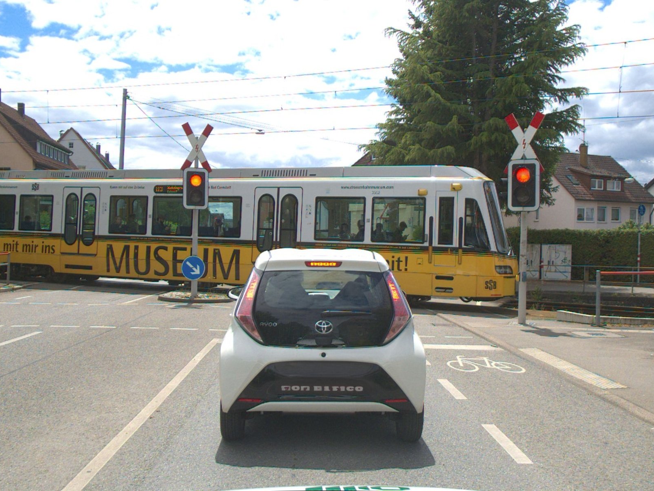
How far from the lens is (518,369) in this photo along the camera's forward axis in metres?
8.45

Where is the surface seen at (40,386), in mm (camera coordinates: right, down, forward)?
(-2991, 1406, 6885)

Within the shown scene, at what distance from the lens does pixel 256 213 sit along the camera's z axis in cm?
2120

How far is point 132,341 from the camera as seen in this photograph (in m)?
10.3

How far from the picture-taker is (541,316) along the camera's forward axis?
1654 centimetres

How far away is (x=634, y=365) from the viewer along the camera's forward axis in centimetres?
857

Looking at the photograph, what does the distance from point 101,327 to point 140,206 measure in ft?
32.3

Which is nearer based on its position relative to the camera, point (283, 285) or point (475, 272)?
point (283, 285)

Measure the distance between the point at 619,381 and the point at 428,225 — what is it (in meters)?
11.8

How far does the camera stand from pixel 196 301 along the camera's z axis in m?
16.8

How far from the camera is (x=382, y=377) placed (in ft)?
16.0

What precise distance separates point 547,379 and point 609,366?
1260mm

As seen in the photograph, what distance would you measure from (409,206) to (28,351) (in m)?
10.8

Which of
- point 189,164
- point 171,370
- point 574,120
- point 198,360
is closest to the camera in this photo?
point 171,370

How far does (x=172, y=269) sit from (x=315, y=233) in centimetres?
462

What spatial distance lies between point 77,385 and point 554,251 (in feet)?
74.3

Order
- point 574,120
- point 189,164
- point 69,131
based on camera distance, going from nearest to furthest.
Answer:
point 189,164 < point 574,120 < point 69,131

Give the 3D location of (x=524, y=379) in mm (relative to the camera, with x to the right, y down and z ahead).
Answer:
(2307, 1500, 7751)

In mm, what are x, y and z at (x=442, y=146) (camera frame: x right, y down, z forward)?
(4892, -4006, 28002)

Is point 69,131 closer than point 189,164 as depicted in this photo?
No

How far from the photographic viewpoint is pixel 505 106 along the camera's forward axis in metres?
25.5

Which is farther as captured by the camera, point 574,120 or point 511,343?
point 574,120

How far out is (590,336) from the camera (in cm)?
1169
